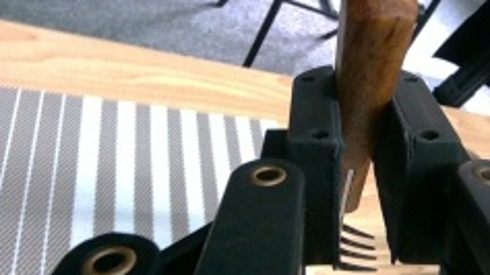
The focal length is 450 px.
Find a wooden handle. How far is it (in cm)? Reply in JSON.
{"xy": [381, 5], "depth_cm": 7.8}
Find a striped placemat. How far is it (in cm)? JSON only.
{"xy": [17, 170], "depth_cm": 25.6}
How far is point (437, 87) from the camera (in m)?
1.724
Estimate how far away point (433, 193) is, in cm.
8.0
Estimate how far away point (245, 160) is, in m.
0.345
